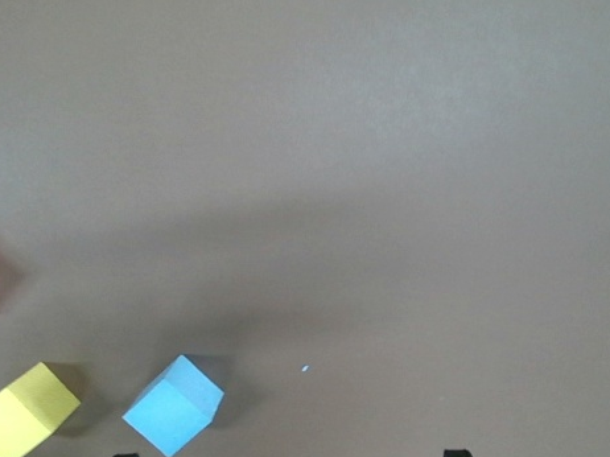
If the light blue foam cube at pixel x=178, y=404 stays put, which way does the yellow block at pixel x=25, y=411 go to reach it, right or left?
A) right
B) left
A

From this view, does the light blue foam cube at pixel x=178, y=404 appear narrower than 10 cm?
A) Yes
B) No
A

